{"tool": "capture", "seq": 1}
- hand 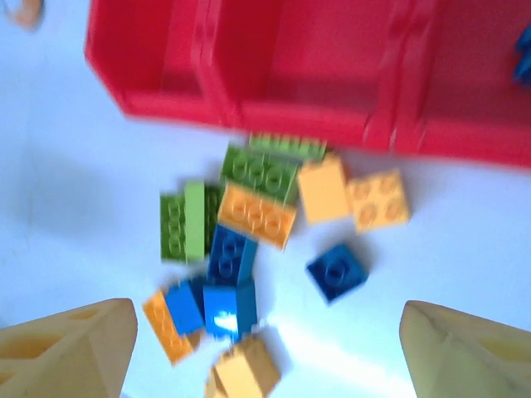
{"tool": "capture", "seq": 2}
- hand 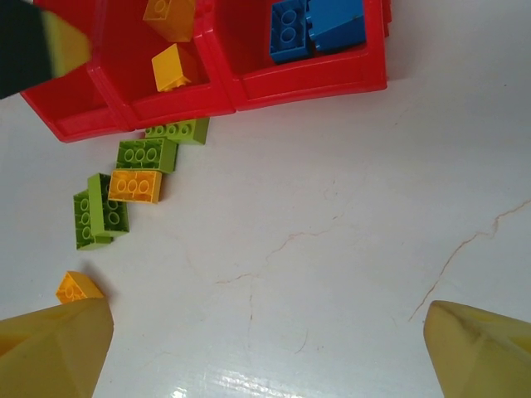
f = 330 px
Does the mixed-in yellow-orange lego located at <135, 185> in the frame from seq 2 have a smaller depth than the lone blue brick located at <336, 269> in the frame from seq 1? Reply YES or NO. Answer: NO.
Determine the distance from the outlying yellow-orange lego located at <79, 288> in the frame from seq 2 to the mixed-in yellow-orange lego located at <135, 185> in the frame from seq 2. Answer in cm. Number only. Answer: 12
